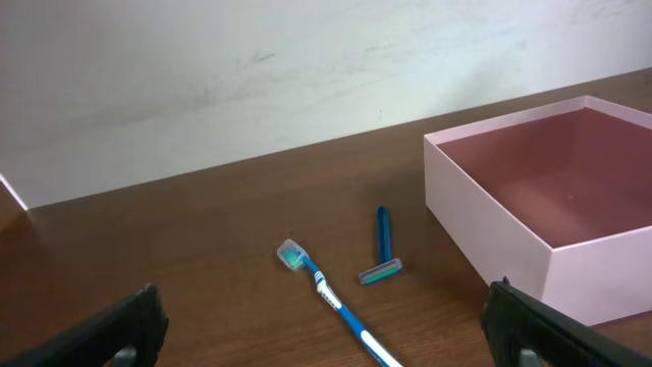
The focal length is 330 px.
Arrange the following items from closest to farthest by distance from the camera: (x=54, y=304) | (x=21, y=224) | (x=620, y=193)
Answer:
(x=620, y=193) < (x=54, y=304) < (x=21, y=224)

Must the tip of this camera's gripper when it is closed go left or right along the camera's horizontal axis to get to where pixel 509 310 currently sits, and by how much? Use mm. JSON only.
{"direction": "right", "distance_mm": 47}

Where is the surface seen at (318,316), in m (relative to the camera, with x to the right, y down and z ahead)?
(-0.008, 0.118, 0.295)

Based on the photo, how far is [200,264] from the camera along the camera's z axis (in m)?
0.388

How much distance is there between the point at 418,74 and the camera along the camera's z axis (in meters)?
0.590

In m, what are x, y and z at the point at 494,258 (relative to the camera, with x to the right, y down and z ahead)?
(0.137, 0.061, 0.270)

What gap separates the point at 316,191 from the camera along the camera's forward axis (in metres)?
0.482

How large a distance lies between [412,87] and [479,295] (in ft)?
1.370

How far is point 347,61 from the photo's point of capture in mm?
565

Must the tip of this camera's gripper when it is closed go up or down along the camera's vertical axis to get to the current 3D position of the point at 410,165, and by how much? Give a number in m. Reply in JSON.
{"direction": "up", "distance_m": 0.062}

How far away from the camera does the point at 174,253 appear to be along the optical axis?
1.370 ft

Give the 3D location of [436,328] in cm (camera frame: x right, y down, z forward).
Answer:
(8.8, 11.6, 26.4)

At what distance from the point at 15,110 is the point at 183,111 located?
0.269 metres

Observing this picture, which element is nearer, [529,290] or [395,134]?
[529,290]

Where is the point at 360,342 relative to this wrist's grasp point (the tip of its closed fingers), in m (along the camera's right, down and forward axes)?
(0.028, 0.094, 0.171)

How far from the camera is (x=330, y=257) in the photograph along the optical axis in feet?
1.175

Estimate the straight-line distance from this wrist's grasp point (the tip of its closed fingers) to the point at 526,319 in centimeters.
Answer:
5.1

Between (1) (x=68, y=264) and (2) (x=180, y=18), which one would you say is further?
(2) (x=180, y=18)

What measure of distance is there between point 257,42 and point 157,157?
11.06 inches

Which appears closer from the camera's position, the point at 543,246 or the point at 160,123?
the point at 543,246

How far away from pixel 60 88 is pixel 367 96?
1.684 feet

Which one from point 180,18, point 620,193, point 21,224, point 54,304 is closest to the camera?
point 620,193

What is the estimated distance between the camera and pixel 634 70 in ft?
2.063

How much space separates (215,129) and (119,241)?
24.0cm

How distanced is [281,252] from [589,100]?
0.376 m

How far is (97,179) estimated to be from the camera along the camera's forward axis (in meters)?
0.619

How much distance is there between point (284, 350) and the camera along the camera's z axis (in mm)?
273
